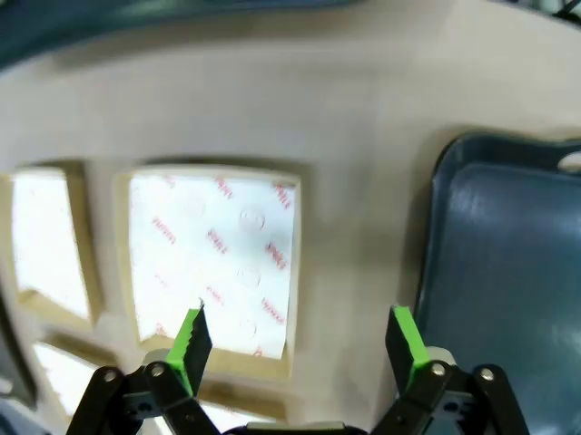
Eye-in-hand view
Say the depth of the point at (534, 13). Round it.
around 15 centimetres

How far is the point at (267, 14) away from the point at (508, 255)? Round it.
around 24 centimetres

please estimate depth for the point at (216, 253)
Round it.
around 24 centimetres

Which is closer to the camera if you compare the point at (543, 32) and the point at (117, 38)?
the point at (543, 32)

Going by depth from the camera, is the point at (149, 267) the nearer one relative to the point at (508, 255)?
no

